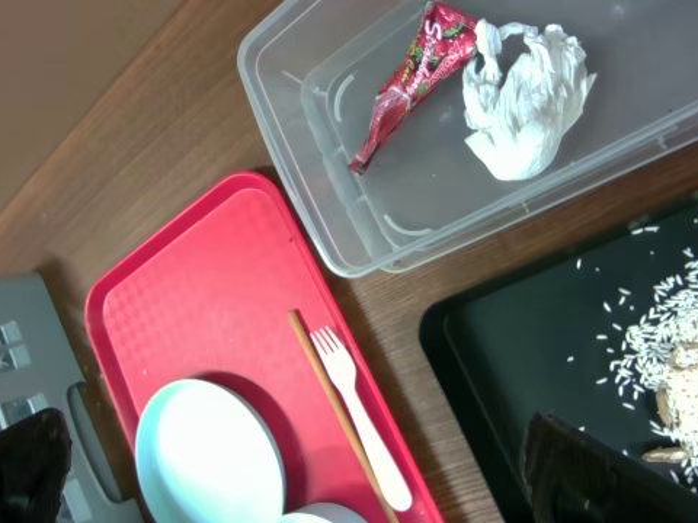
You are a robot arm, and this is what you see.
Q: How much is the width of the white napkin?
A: roughly 7.3 cm
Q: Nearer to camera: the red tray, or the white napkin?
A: Pretty sure it's the white napkin.
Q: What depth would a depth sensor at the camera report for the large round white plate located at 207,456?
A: It's about 47.8 cm away.
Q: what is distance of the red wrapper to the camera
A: 34.1 cm or so.
